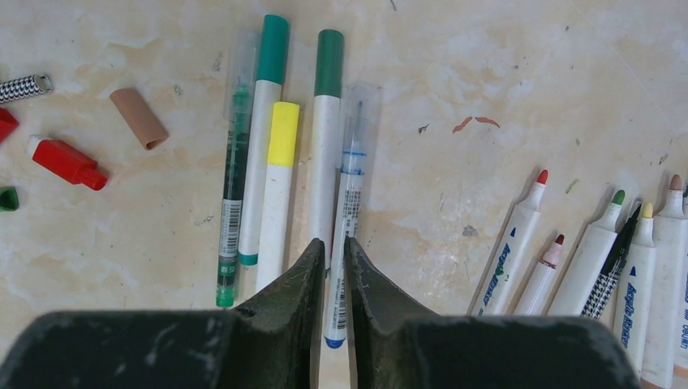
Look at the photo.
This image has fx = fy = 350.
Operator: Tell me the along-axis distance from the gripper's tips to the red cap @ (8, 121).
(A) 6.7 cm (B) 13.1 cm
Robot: (A)
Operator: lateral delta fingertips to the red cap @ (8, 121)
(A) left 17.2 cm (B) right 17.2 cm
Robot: (A)
